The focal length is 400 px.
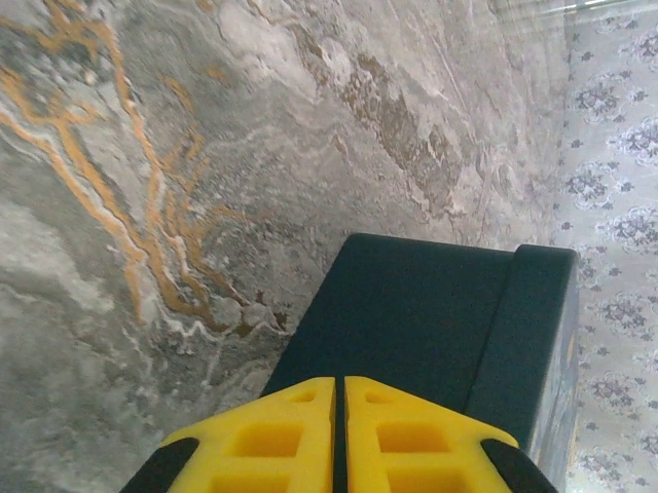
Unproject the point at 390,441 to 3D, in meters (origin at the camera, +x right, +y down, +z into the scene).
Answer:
(0.010, 0.034, 0.070)

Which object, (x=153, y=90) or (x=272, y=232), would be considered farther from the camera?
(x=272, y=232)

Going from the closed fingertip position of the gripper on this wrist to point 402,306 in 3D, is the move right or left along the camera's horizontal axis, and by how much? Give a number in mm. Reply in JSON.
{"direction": "right", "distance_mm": 20}

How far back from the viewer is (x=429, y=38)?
0.615ft

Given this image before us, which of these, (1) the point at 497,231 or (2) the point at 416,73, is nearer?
(2) the point at 416,73

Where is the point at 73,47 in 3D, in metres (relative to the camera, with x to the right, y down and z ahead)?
(-0.048, -0.037, 0.074)

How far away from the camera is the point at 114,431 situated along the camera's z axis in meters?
0.089

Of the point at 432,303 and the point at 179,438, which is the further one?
the point at 432,303

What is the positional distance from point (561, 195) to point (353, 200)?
1.774 ft

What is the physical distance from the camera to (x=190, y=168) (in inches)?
3.79

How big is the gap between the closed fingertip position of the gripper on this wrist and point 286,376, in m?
0.038

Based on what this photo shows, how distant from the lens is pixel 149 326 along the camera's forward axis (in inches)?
3.66

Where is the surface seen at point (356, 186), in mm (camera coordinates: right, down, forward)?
(8, -23, 154)

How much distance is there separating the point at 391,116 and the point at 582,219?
0.521m

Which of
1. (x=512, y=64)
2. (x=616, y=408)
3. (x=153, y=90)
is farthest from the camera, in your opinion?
(x=616, y=408)

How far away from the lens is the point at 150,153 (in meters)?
0.088

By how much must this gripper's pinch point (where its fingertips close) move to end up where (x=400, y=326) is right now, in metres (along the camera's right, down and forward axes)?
(0.019, -0.011, 0.031)

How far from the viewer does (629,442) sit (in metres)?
0.562

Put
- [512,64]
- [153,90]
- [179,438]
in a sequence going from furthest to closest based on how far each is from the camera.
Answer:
[512,64] → [153,90] → [179,438]

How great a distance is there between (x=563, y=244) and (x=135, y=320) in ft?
2.057

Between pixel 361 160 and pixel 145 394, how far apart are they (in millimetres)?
106

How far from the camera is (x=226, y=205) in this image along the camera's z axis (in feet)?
0.349

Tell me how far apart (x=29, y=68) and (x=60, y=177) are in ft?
0.062

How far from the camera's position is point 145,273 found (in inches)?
3.56

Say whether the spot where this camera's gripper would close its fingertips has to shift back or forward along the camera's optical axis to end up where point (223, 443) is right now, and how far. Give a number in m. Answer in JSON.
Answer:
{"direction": "back", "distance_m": 0.031}

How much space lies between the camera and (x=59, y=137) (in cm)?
7.4

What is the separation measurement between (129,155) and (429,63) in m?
0.154
